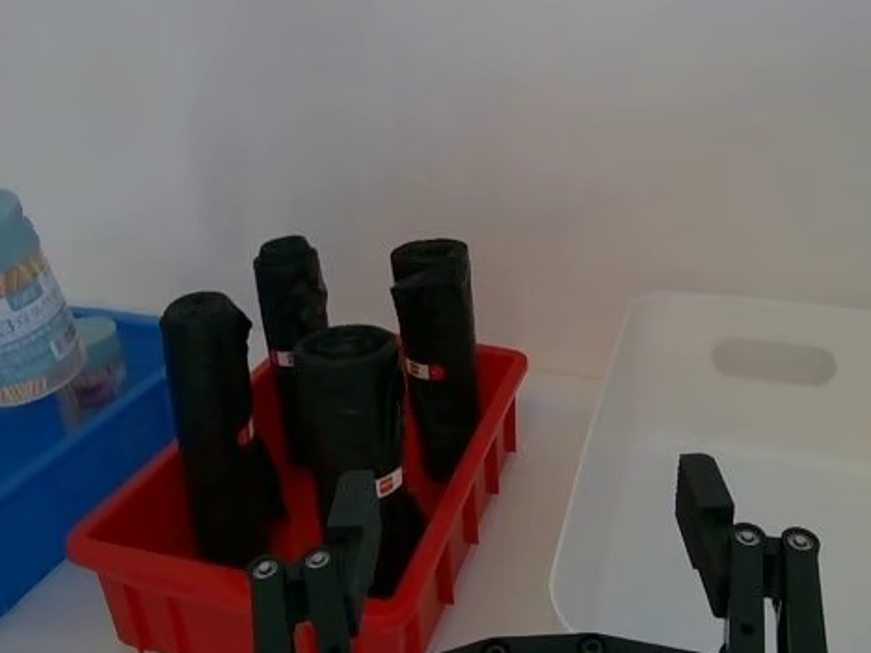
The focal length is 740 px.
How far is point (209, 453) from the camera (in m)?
0.38
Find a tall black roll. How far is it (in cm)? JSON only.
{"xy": [347, 363], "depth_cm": 32.2}
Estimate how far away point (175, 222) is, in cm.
67.9
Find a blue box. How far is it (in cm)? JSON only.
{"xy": [15, 508], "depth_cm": 38.5}
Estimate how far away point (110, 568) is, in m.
0.33
